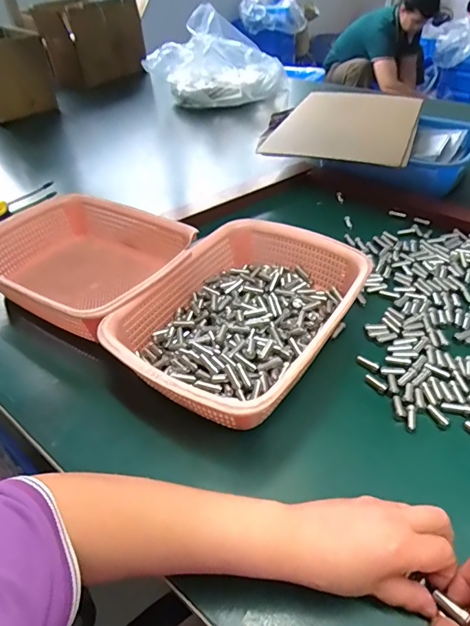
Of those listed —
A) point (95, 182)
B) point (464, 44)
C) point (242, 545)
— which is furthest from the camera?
point (464, 44)

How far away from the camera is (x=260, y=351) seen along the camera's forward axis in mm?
477

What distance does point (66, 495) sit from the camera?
1.051ft

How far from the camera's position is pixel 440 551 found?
30.4 centimetres

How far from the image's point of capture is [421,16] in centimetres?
226.3

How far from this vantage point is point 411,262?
2.075 ft

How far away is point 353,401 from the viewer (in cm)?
46.4

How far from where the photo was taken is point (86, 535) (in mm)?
305

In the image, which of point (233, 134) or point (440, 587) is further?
point (233, 134)

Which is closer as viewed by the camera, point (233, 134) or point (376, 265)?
point (376, 265)

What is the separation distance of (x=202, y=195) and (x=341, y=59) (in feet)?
5.303

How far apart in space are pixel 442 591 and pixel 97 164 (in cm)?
117.9

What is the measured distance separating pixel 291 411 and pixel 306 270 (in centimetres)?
21.4

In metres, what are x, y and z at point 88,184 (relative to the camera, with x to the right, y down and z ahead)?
(-0.395, -0.345, 1.179)

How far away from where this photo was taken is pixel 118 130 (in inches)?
48.11

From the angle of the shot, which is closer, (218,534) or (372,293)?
(218,534)

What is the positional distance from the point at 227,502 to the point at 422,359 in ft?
0.954

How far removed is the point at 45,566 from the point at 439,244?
25.00 inches

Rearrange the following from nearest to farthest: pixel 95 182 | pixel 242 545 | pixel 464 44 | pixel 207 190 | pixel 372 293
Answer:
pixel 242 545, pixel 372 293, pixel 95 182, pixel 207 190, pixel 464 44

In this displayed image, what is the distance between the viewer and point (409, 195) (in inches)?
29.18

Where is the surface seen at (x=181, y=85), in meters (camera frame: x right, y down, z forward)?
(-0.144, -0.608, 1.170)

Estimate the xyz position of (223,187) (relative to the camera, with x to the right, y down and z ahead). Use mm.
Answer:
(-36, -405, 1407)

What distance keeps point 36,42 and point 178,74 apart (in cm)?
36.5
